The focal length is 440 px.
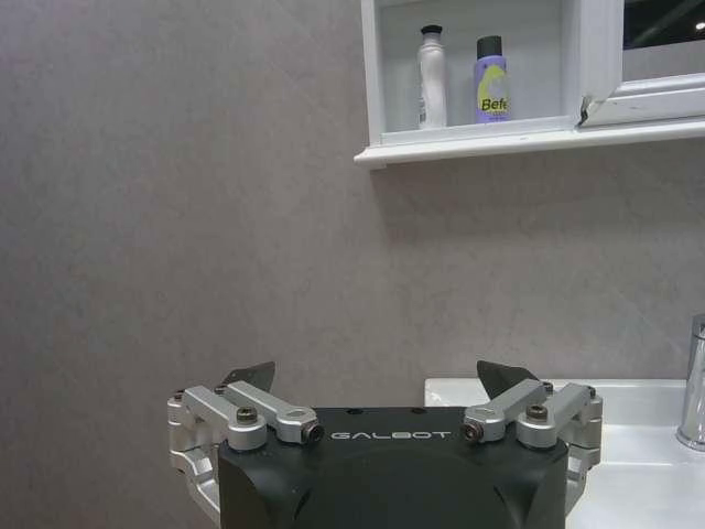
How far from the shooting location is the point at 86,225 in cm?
85.9

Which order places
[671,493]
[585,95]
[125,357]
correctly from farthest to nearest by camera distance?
[125,357], [671,493], [585,95]

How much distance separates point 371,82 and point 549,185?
1.053 ft

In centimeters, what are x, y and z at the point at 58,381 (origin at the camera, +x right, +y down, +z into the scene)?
(-63.5, 24.1, 93.2)

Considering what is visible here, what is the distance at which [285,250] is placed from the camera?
78.9cm

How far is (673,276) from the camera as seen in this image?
26.47 inches

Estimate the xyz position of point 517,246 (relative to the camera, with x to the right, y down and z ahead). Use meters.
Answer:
(0.268, -0.039, 0.709)

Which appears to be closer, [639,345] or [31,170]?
[639,345]

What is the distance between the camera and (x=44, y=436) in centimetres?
96.5

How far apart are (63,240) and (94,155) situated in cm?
18.8

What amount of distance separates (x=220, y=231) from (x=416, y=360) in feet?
1.407

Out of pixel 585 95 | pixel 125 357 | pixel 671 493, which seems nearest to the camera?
pixel 585 95

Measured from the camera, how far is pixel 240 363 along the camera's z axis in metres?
0.841

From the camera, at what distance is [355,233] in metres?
0.758

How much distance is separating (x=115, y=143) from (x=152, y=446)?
0.622 meters

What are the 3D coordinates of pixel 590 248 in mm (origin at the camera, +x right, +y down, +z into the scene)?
(378, -35, 688)

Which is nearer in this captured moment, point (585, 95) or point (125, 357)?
point (585, 95)

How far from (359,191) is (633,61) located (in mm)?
424

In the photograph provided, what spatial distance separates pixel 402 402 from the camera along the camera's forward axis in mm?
789

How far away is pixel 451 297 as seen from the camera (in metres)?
0.744

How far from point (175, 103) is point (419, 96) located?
1.434ft

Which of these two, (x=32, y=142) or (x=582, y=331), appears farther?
(x=32, y=142)

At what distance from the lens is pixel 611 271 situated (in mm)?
688
